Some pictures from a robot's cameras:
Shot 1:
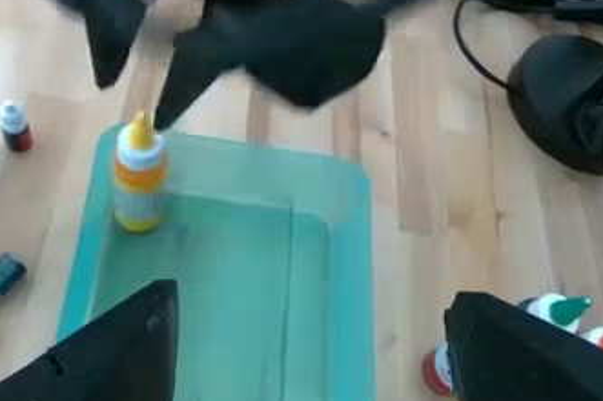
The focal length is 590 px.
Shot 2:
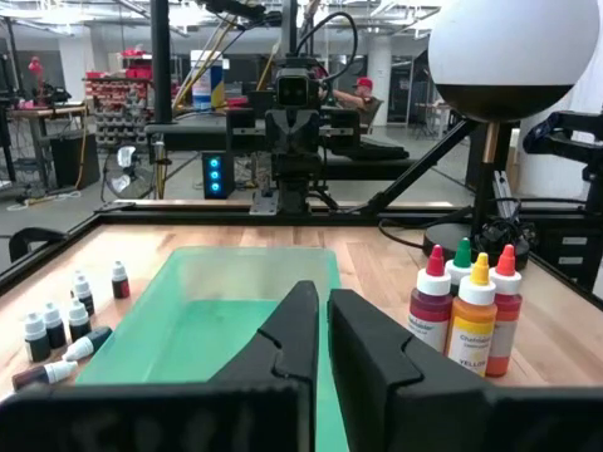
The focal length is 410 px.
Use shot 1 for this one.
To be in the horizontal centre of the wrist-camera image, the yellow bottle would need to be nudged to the right.
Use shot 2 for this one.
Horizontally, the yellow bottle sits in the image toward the right.
